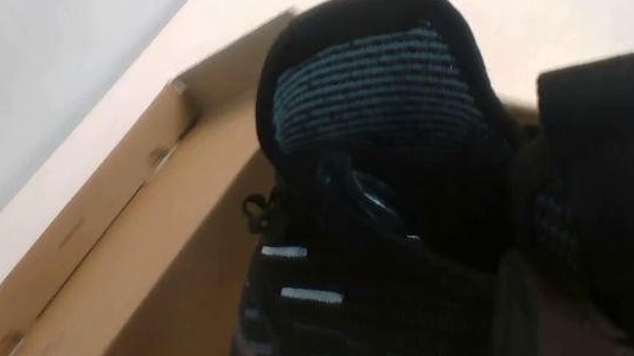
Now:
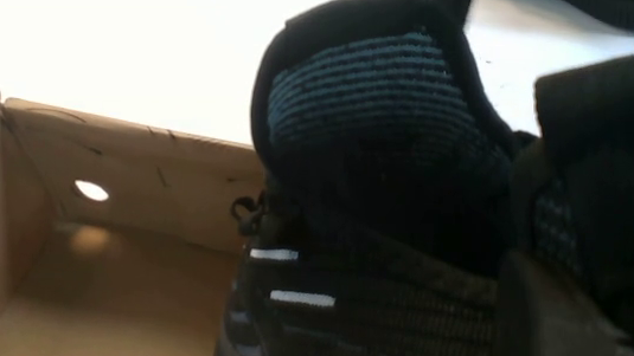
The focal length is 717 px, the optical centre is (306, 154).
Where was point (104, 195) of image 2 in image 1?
hidden
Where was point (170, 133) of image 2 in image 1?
hidden
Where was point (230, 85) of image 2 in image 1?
[522, 56]
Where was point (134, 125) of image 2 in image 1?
hidden
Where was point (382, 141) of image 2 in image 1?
moved
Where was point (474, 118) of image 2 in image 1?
moved
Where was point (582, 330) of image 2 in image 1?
on the gripper
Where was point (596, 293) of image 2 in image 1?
on the gripper
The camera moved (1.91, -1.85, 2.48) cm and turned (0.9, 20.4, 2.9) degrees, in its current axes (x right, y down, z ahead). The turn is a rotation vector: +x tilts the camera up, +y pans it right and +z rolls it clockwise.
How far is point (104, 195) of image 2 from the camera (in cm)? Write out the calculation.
In image 1: hidden, so can't triangulate
Depth by eye ~ 51.4 cm
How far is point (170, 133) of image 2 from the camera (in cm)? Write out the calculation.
In image 1: hidden, so can't triangulate
Depth by eye ~ 43.0 cm
